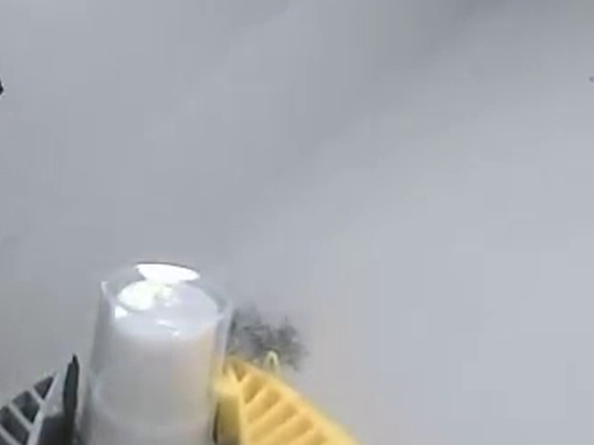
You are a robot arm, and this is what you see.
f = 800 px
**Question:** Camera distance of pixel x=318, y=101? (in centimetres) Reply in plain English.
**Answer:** Its depth is about 185 cm.

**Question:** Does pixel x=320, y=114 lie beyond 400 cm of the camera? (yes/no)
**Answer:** No.

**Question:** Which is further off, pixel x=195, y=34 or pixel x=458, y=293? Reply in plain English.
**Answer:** My answer is pixel x=195, y=34.

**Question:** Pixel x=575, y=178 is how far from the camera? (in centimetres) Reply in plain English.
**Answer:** Looks like 133 cm.

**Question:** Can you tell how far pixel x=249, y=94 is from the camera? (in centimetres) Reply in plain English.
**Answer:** About 186 cm from the camera.

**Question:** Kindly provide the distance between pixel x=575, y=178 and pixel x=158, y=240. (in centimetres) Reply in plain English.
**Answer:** The distance is about 80 cm.

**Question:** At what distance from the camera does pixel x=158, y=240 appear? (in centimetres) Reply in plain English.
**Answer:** Its depth is about 168 cm.

